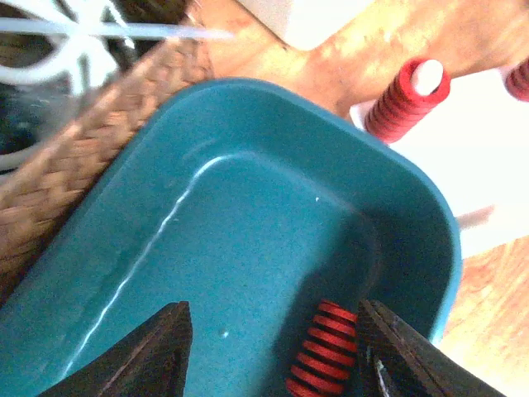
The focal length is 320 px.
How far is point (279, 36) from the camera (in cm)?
24.6
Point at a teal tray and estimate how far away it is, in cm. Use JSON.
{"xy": [331, 132], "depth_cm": 16.9}
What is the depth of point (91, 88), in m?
0.142
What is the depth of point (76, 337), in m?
0.177
